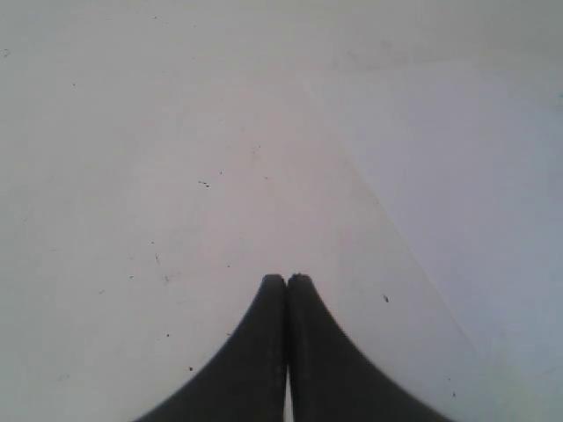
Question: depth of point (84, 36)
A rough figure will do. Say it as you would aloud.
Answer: Forty-five centimetres

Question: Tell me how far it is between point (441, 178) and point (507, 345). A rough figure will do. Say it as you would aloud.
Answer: Thirteen centimetres

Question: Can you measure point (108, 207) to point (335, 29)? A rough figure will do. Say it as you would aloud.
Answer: Thirty-three centimetres

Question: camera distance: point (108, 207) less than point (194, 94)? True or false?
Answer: True

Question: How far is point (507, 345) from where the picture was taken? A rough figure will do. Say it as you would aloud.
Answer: Twenty-four centimetres

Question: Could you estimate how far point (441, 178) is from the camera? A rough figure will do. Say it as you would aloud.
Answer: Thirty-three centimetres

